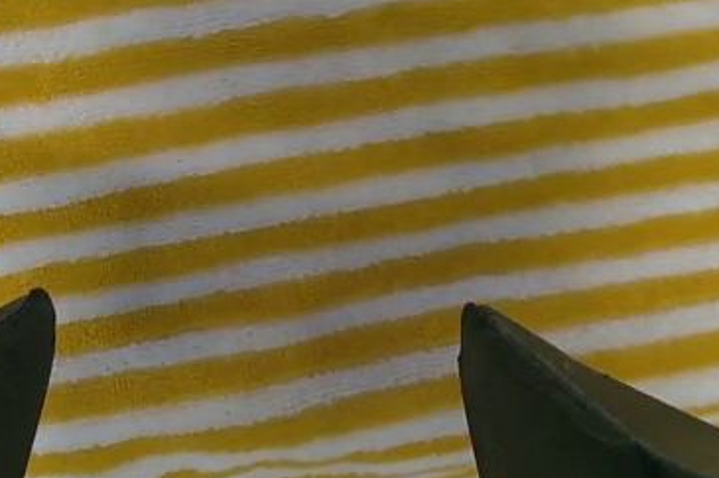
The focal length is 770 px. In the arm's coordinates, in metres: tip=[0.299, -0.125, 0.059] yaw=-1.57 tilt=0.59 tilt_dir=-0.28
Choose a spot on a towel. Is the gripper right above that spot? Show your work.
Towel: at (276, 54)
Going straight down, the gripper lands at: (227, 236)
Error right in the image ≈ 0.012 m
Error up in the image ≈ 0.045 m
Image right, in the arm's axes = (cos(yaw), sin(yaw)) = (cos(-1.57), sin(-1.57)) = (0.001, -1.000)
Image up, in the arm's axes = (-sin(yaw), cos(yaw)) = (1.000, 0.001)
Move = error right × image right + error up × image up = 0.012 × (0.001, -1.000) + 0.045 × (1.000, 0.001) = (0.045, -0.012) m
New position = tip + move = (0.299, -0.125) + (0.045, -0.012) = (0.344, -0.137) m
Length of the move = √(0.045² + (-0.012)²) = 0.047 m
Lined up (within 0.02 m)? 0.047 ≥ 0.02, so no
